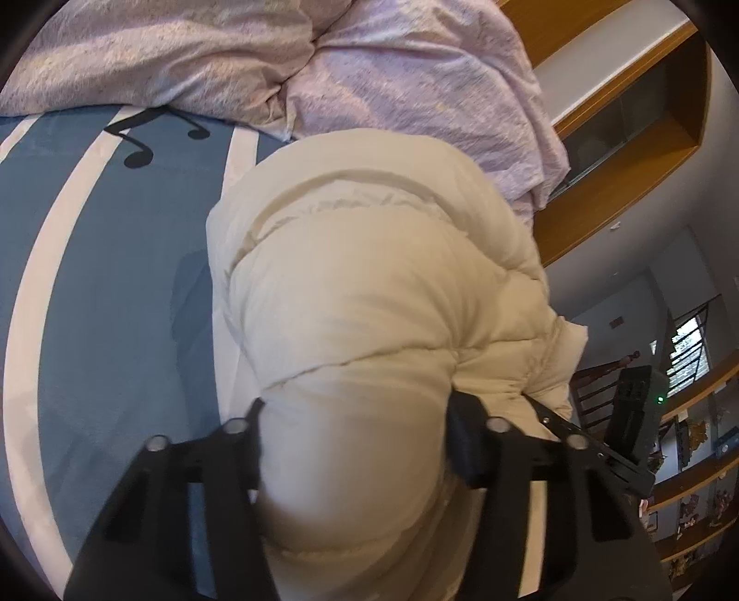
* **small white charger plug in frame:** NO
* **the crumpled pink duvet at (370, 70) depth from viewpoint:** 234 mm
